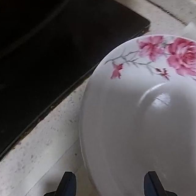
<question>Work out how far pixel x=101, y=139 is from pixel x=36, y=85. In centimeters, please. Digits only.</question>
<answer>9.6</answer>
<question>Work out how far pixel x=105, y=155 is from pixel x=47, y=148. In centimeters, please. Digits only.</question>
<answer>6.1</answer>
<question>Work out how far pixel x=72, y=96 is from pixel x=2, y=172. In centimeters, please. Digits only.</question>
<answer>9.9</answer>
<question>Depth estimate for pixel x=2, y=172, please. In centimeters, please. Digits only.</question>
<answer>13.9</answer>
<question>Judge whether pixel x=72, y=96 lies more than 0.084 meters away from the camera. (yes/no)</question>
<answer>yes</answer>
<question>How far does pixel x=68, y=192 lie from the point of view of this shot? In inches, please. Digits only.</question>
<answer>3.5</answer>
